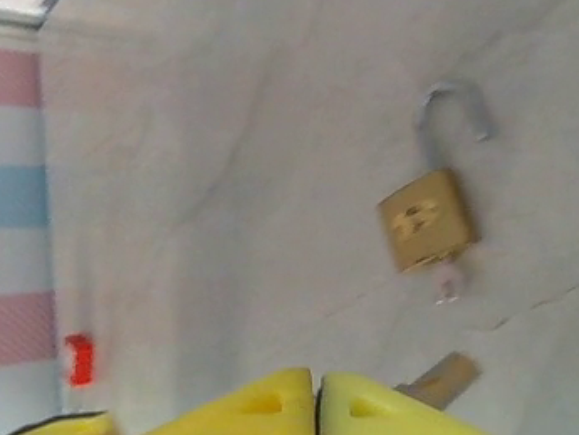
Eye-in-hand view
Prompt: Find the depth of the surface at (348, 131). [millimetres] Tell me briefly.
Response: I'd estimate 394 mm.

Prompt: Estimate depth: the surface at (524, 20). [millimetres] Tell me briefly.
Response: Roughly 295 mm.

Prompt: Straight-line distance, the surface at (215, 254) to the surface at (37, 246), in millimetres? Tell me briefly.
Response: That's roughly 474 mm.

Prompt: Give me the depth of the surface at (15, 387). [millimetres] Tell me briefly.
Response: 853 mm or so.

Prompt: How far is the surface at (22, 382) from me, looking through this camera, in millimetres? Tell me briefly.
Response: 858 mm.

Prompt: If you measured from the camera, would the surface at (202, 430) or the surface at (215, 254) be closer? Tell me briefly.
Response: The surface at (202, 430) sits closer.

